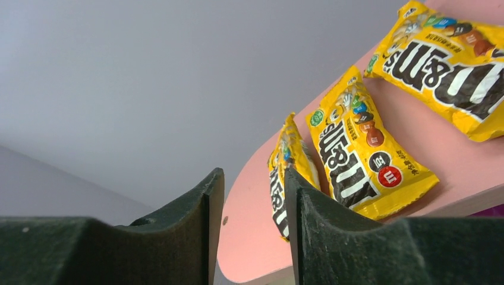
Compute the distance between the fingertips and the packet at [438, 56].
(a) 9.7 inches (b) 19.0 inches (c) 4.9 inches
c
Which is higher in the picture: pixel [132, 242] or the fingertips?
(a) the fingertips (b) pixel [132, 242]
a
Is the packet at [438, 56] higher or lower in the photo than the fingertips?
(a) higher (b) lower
a
